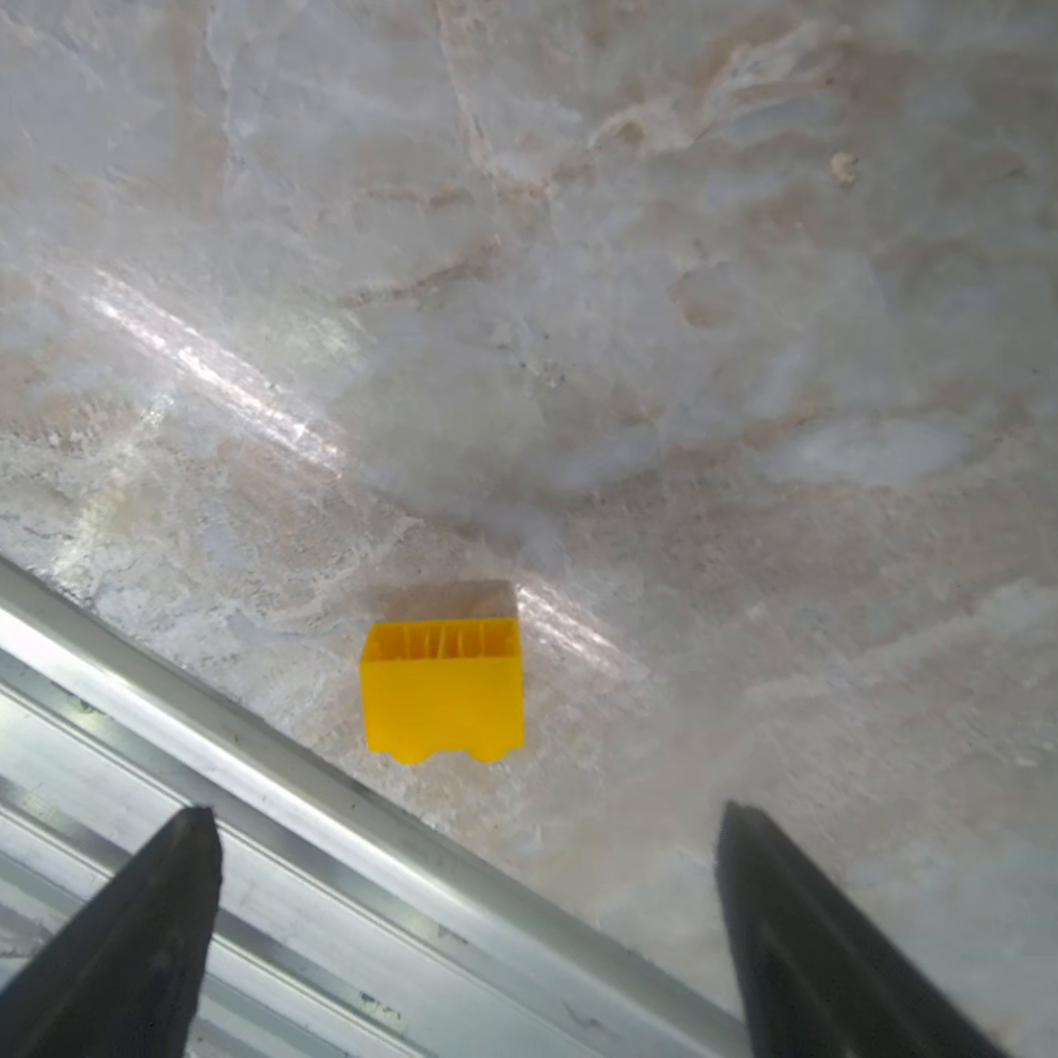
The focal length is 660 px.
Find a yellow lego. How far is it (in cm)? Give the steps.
Position in the image: (442, 673)
Endpoints: (362, 694), (522, 689)
Apparent size = √((522 − 362)² + (694 − 689)²) = 160 px
Actual size ≈ 3.1 cm
Distance = focal length × actual size ÷ apparent size = 660 × 3.1 ÷ 160 = 12.8 cm
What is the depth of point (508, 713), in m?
0.131
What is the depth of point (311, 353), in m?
0.128
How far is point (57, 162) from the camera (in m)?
0.120
